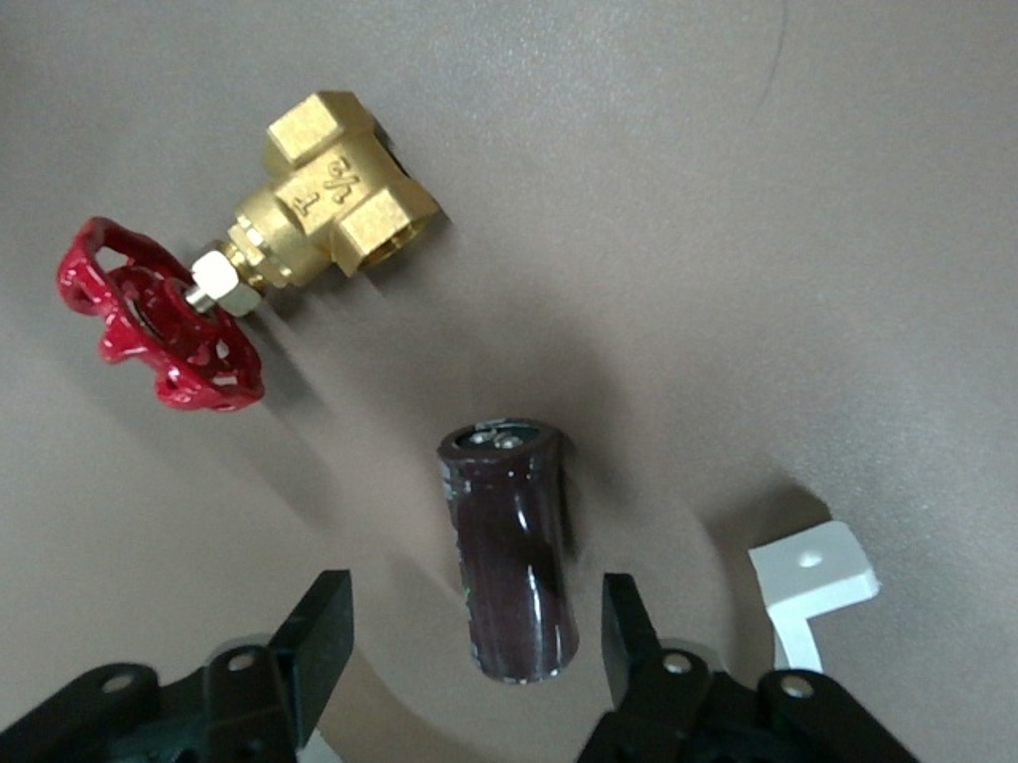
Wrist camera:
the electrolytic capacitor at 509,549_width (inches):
1.0
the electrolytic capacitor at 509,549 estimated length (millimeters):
65
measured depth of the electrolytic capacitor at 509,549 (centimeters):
14.3
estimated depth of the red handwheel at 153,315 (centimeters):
13.5
